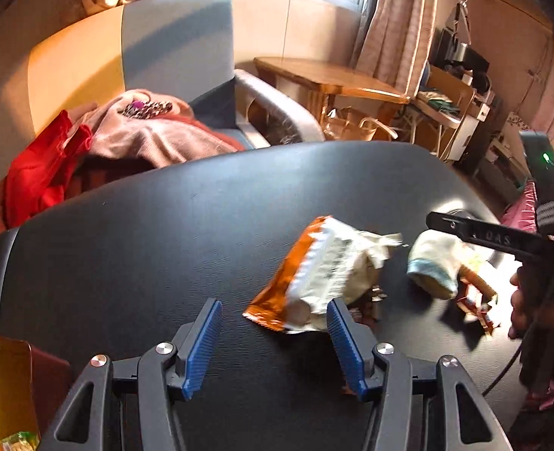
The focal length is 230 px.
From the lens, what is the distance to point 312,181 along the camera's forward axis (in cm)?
31.1

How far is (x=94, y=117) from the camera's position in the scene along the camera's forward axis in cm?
35.9

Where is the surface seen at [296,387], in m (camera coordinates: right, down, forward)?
(0.016, 0.123, 0.147)

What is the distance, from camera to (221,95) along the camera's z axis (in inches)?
27.72

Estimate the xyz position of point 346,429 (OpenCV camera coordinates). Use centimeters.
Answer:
(5.5, 15.6, 12.3)

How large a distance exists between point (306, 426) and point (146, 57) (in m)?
0.90

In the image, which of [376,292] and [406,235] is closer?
[376,292]

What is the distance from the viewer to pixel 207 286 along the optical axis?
197 millimetres

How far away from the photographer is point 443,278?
0.20 meters

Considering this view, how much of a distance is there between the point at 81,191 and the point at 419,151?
747 mm

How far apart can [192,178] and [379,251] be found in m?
0.24

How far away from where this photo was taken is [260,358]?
0.527ft

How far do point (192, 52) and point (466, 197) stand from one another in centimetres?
85.8

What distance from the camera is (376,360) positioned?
71 mm

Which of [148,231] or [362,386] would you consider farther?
[148,231]

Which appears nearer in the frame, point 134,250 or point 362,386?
point 362,386

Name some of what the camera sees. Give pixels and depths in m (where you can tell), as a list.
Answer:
- gold-lined container (1,390)
- wooden table (328,77): 0.703 m
- black padded table (165,241): 0.222 m
- armchair (172,62): 0.560 m

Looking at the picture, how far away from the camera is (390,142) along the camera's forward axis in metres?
0.45
